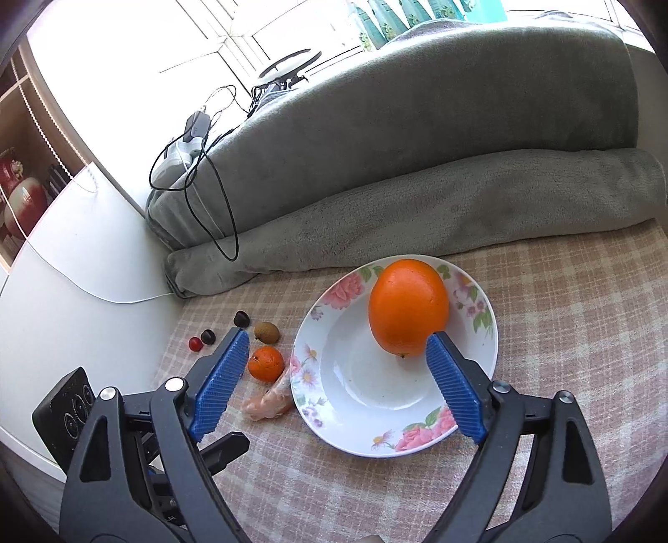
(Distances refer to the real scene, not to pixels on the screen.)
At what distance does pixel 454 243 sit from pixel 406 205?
0.207 feet

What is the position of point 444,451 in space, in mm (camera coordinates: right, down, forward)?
(81, 139, 140)

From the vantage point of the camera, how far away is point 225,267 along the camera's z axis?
409 mm

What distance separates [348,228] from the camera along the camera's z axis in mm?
285

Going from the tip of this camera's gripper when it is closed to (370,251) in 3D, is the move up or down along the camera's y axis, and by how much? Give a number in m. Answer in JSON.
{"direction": "up", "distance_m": 0.050}

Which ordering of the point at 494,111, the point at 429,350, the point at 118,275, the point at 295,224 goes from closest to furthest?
the point at 429,350 < the point at 494,111 < the point at 295,224 < the point at 118,275

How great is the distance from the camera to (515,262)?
20.4 centimetres

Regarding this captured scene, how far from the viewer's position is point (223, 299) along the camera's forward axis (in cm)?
42.8

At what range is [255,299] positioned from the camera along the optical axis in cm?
37.7

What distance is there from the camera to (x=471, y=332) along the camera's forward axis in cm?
17.1

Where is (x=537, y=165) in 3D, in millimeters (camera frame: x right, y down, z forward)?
(186, -91, 170)

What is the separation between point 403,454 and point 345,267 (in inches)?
9.10

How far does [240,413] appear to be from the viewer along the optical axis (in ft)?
0.83

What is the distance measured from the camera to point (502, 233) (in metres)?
0.22

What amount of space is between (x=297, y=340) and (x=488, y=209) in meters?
0.22

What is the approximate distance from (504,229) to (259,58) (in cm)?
107.0

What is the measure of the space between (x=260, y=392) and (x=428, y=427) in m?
0.20

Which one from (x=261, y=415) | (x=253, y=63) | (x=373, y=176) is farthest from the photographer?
(x=253, y=63)

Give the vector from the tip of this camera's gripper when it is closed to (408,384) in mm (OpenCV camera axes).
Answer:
(58, 62, 59)

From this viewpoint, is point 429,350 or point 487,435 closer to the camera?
point 487,435

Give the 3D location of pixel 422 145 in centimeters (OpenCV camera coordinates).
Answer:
(8.5, -11.6, 22.3)

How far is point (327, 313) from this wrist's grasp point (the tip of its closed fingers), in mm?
126

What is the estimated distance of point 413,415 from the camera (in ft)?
0.53

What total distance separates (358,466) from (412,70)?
0.34 meters

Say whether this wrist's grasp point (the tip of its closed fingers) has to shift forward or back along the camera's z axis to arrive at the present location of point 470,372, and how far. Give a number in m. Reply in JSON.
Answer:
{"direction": "back", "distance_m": 0.052}

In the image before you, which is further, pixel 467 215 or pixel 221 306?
pixel 221 306

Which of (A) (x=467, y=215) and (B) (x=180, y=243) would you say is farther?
(B) (x=180, y=243)
